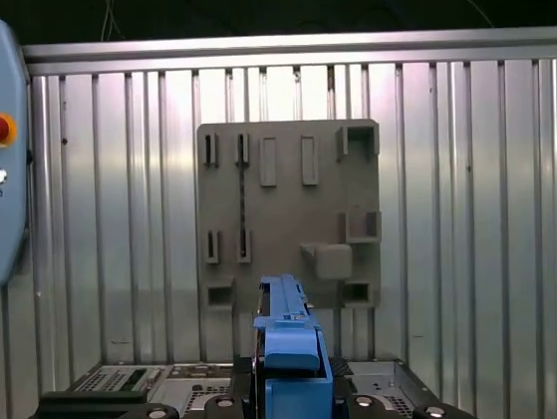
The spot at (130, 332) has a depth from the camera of 460 millimeters.
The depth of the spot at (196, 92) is 474 millimeters.
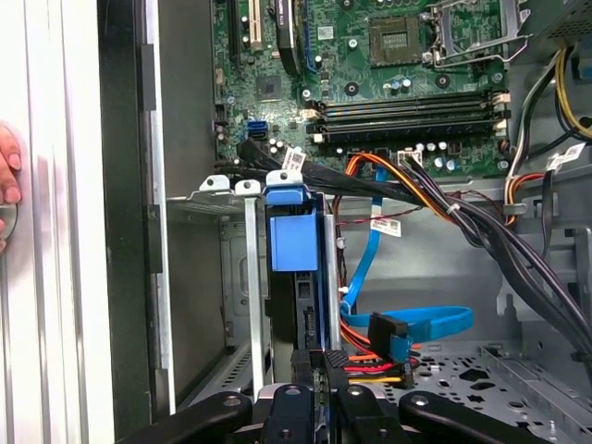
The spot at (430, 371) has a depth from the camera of 279 millimeters.
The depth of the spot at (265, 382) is 180 millimeters.
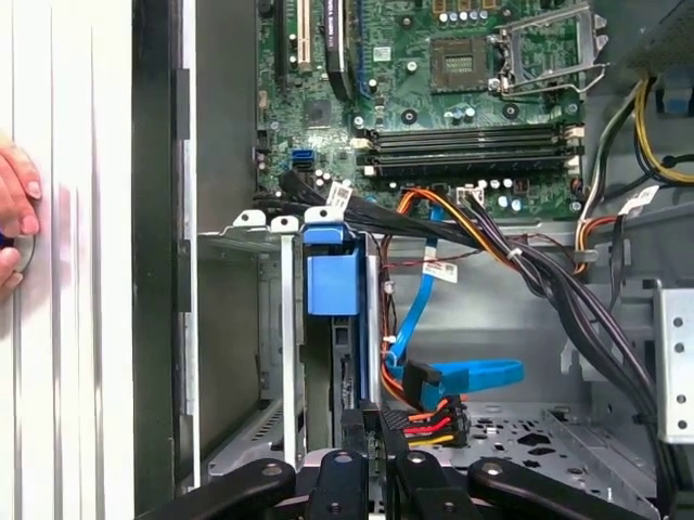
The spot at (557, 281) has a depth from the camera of 243 millimeters.
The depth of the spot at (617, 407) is 276 millimeters.
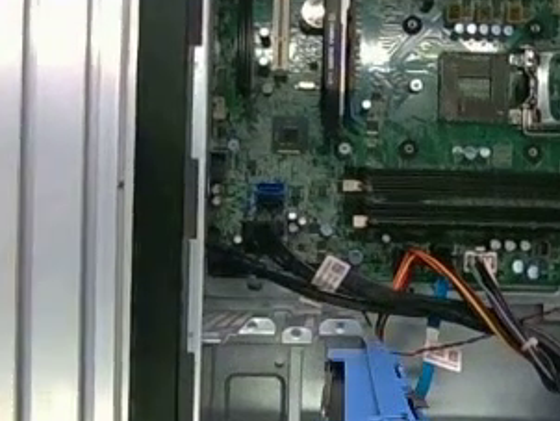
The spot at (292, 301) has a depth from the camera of 446 millimeters.
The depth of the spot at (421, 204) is 430 millimeters.
